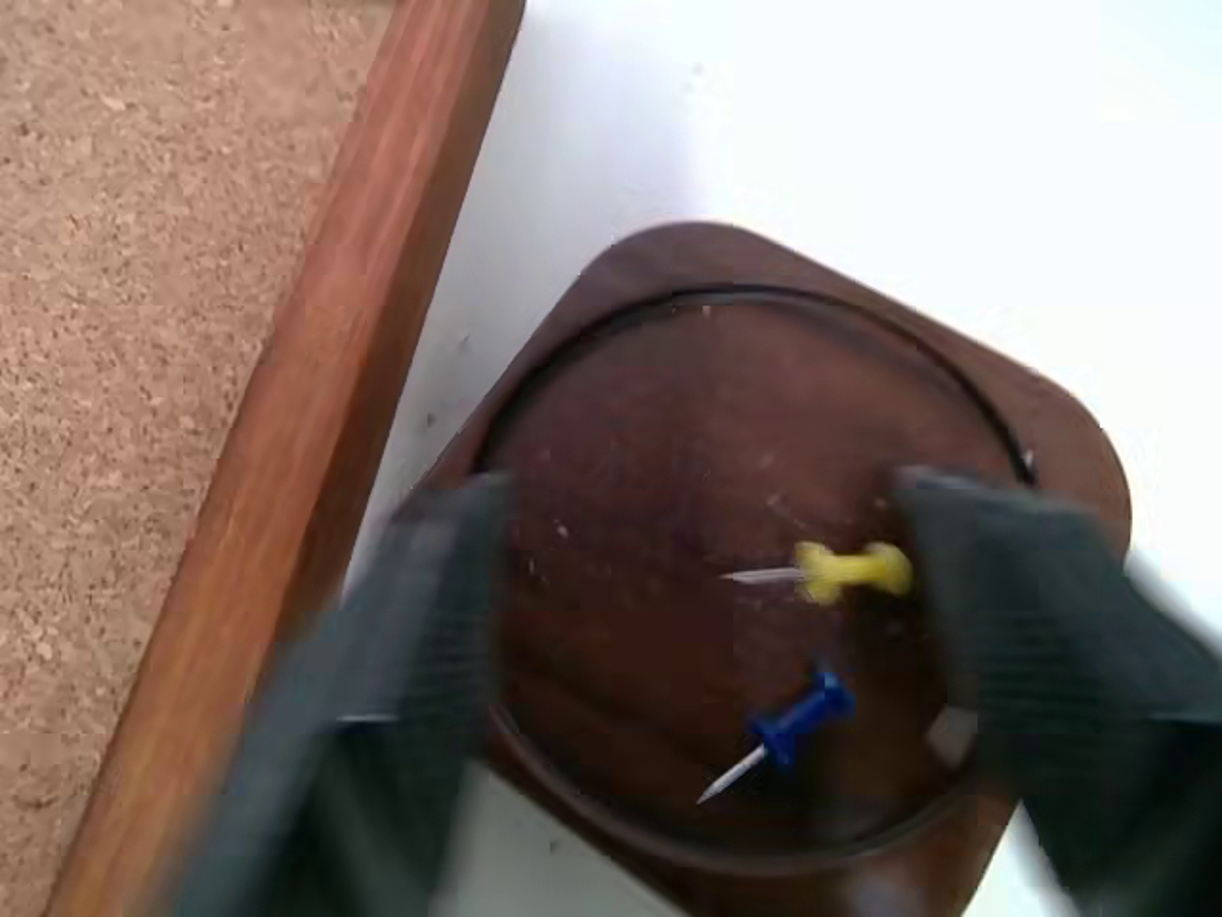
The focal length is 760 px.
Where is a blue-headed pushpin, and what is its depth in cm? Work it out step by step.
Position in the image: (829, 702)
Opposite edges: (711, 797), (839, 681)
Span in pixels = √((839 − 711)² + (797 − 681)²) = 173 px
Physical span ≈ 2.3 cm
Depth = focal length × physical span / span in pixels = 760 × 2.3 / 173 = 10.1 cm
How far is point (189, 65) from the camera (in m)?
0.152
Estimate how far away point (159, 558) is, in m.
0.113
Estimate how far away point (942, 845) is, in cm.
9.2
